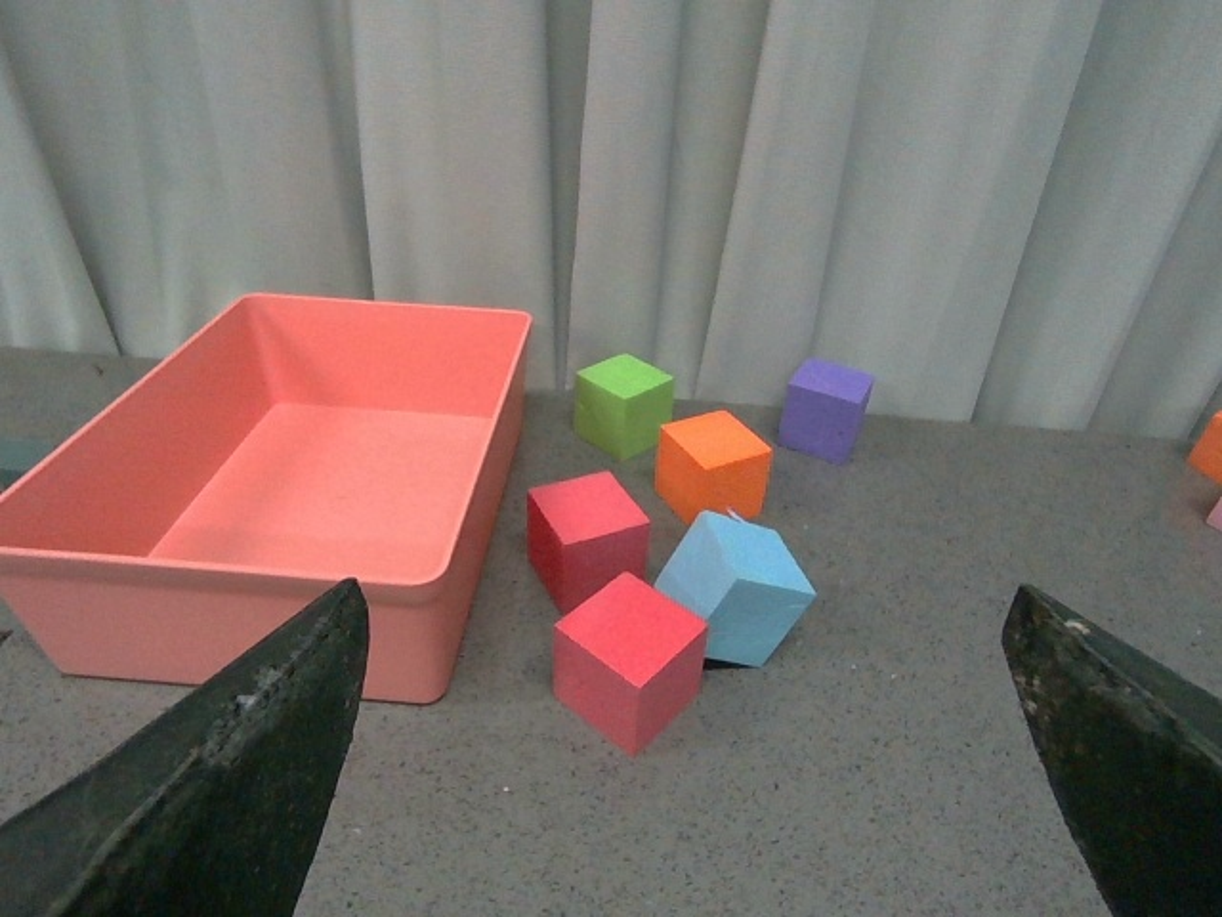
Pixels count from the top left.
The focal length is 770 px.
**If the purple cube at (829, 396) and the block at (631, 644) got mixed up and traded places, where would the block at (631, 644) sit relative to the purple cube at (829, 396) afterward, right or left? Format: JSON**
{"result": "right"}

**From the viewpoint of someone facing the lens, which side is the block at (631, 644) on when compared to the purple cube at (829, 396), right or left? Format: JSON**
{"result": "right"}

